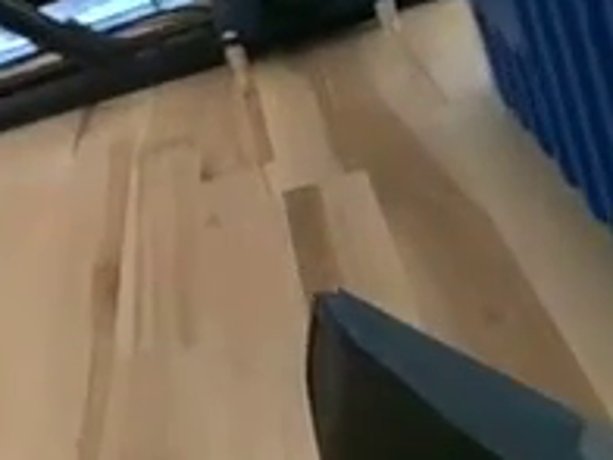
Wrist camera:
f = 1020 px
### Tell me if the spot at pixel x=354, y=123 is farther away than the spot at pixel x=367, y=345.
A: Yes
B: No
A

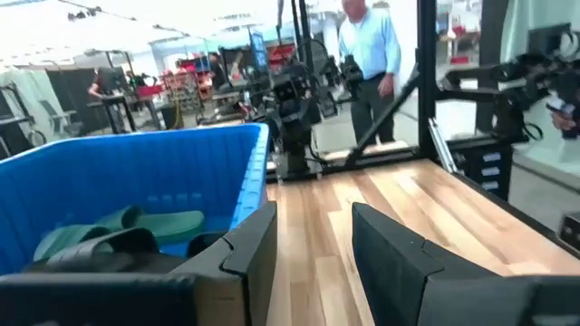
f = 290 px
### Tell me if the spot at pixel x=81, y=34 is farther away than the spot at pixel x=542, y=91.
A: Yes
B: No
A

